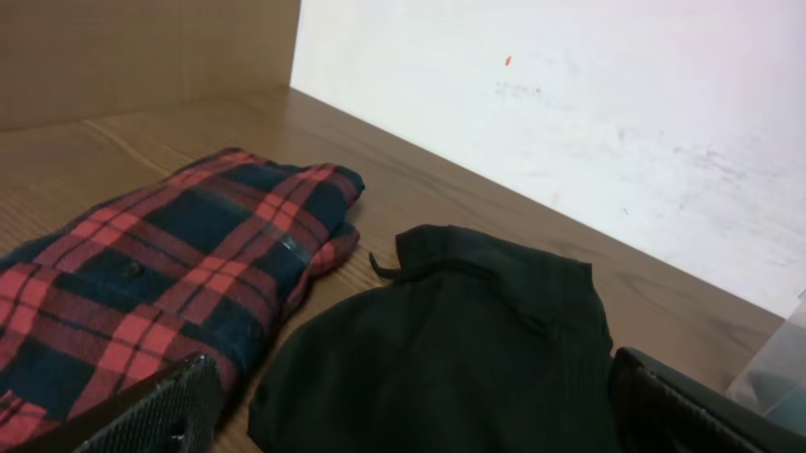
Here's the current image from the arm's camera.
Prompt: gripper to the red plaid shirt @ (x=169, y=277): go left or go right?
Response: Left, I think.

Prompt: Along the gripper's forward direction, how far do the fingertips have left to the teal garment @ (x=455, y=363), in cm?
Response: 11.8 cm from the fingertips.

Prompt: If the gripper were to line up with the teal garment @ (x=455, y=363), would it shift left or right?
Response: It's right for the teal garment @ (x=455, y=363).

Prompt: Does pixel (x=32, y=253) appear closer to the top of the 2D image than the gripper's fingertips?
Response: Yes.

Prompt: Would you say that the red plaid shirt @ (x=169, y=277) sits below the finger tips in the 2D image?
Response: No.

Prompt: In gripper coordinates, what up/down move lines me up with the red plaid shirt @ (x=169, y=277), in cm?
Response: The TCP, moving up or down in the tool frame to center on the red plaid shirt @ (x=169, y=277), needs to go 5.9 cm down.

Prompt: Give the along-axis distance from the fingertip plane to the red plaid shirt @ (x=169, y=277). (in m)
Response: The red plaid shirt @ (x=169, y=277) is 0.130 m ahead.

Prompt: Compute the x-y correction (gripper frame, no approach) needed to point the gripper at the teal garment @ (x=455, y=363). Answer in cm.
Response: The in-plane displacement from the gripper axis to the teal garment @ (x=455, y=363) amounts to 3.1 cm right and 11.3 cm down.

